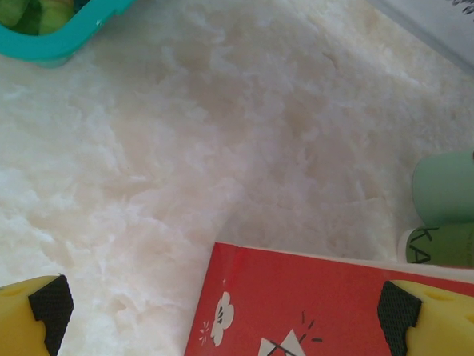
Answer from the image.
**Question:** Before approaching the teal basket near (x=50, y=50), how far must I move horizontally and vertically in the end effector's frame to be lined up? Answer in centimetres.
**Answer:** left by 9.4 centimetres / up by 6.1 centimetres

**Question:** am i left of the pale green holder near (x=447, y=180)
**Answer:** yes

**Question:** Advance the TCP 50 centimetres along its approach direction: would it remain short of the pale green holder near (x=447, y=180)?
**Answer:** no

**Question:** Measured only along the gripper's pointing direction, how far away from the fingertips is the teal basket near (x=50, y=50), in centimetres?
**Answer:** ~11.1 centimetres

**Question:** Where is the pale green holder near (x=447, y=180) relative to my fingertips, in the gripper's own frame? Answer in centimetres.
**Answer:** right by 26.3 centimetres / down by 9.1 centimetres / forward by 26.3 centimetres

